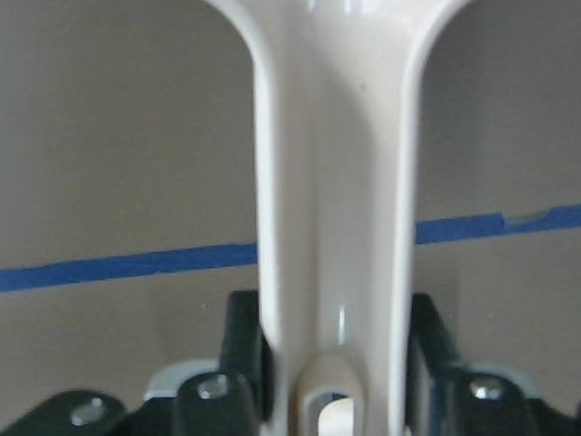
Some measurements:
Input: Of the spot at <337, 414> and the spot at <153, 3>, which is a longer way from the camera?
Output: the spot at <153, 3>
Input: Which has the lower depth value, the spot at <420, 246> or the spot at <147, 59>?
Output: the spot at <147, 59>
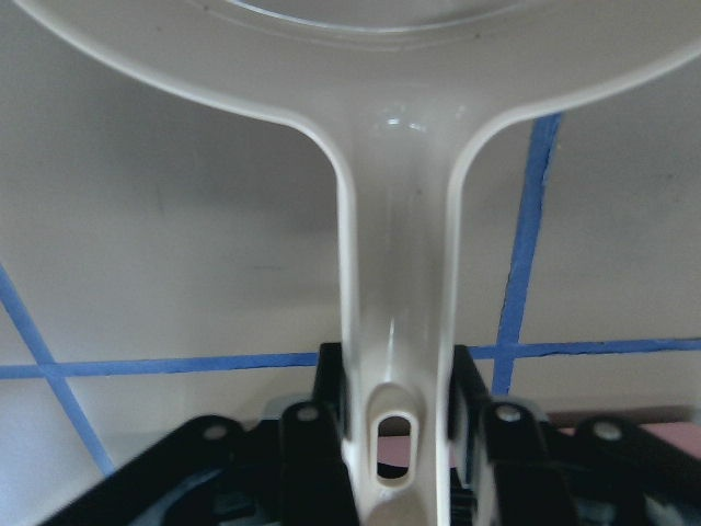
Input: Of the spot at <617, 57> and the spot at <487, 221>, which is a longer way from the camera?
Output: the spot at <487, 221>
Input: Which has the lower depth value, the spot at <372, 328> or the spot at <160, 454>?
Output: the spot at <160, 454>
